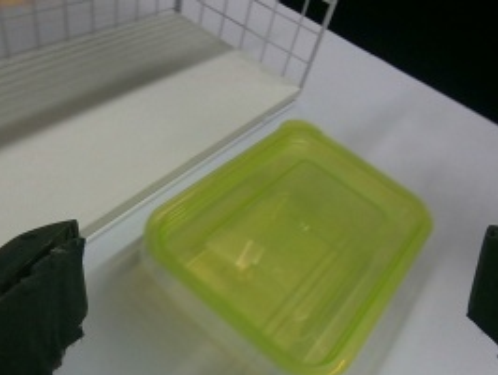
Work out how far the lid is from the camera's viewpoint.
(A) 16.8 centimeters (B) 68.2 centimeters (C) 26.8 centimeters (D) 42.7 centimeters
C
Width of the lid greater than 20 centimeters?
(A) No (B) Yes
A
